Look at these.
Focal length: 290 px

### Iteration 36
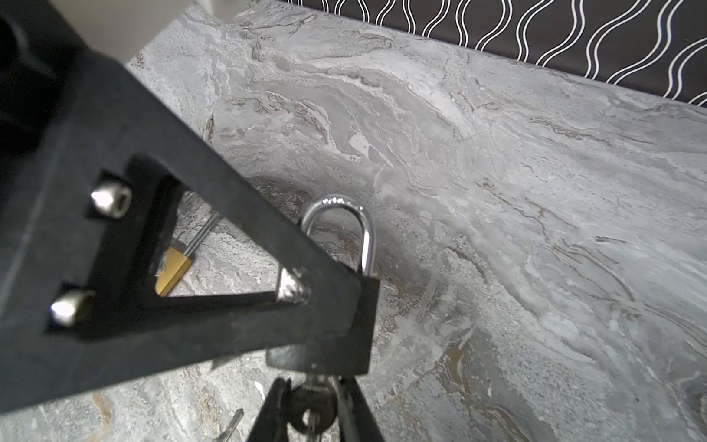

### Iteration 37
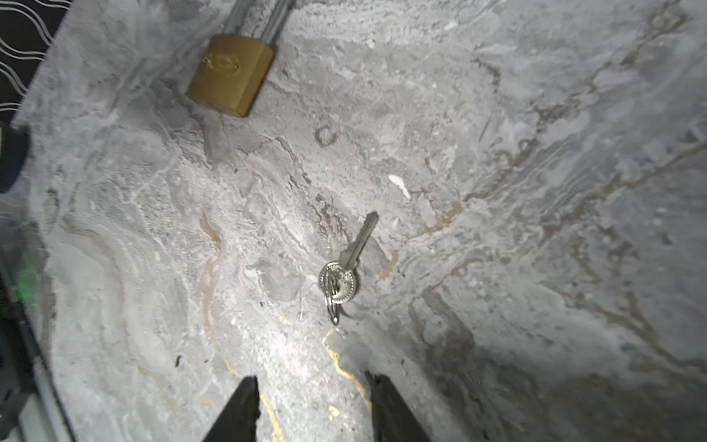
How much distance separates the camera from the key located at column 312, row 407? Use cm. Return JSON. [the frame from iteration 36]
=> {"estimate_cm": 8.6}
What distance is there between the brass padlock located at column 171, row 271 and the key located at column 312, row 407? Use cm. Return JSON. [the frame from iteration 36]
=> {"estimate_cm": 20.6}
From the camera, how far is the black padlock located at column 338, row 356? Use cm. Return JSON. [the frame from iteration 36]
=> {"estimate_cm": 8.5}
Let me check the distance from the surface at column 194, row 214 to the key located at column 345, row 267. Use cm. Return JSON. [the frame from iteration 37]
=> {"estimate_cm": 11.4}
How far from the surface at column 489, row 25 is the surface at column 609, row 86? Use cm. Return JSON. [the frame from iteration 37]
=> {"estimate_cm": 5.4}
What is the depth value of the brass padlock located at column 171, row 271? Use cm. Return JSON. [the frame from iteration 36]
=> {"estimate_cm": 23.2}
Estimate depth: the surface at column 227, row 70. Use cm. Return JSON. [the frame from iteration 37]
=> {"estimate_cm": 18.1}
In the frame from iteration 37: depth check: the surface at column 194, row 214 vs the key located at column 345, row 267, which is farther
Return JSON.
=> {"estimate": "surface at column 194, row 214"}
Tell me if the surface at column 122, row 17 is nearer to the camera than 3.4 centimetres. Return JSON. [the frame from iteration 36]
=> {"estimate": false}
